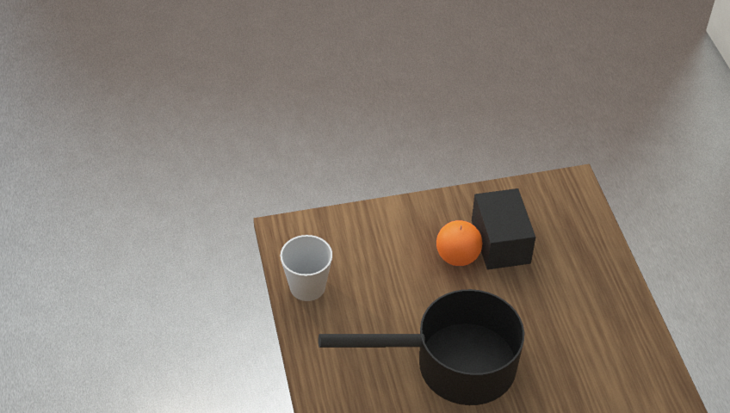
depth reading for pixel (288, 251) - 2.09 meters
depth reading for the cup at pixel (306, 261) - 2.13 meters
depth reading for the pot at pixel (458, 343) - 2.05 meters
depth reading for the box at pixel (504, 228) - 2.12 meters
